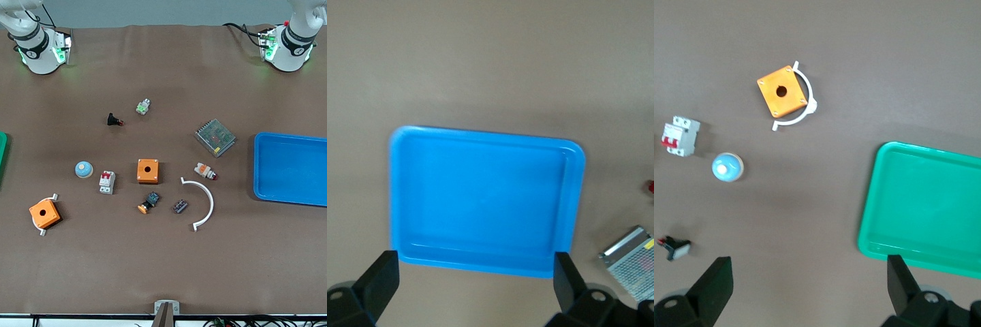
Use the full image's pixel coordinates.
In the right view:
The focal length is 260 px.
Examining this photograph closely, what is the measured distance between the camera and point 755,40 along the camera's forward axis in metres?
0.561

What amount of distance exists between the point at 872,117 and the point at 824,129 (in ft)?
0.354

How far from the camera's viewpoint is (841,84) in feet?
1.843

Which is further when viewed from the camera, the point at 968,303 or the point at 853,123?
the point at 968,303

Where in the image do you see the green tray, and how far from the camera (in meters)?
(944,208), 0.581 meters

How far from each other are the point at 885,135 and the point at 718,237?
0.451 meters

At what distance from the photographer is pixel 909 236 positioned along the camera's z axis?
59.5 cm

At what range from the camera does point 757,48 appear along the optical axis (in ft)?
1.846

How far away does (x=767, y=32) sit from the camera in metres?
0.557

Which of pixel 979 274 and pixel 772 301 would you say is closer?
pixel 979 274

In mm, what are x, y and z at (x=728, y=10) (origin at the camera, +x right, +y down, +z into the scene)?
(-186, -321, 556)

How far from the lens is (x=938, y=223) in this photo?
23.08 inches

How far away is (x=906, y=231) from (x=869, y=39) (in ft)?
1.402

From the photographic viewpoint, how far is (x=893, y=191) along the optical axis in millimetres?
584

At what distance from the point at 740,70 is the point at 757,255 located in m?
0.422

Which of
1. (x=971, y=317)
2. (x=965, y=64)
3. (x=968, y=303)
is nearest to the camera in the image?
(x=971, y=317)

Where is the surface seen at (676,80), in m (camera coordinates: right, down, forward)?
(-0.307, -0.182, 0.583)

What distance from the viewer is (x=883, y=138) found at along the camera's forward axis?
0.571 metres
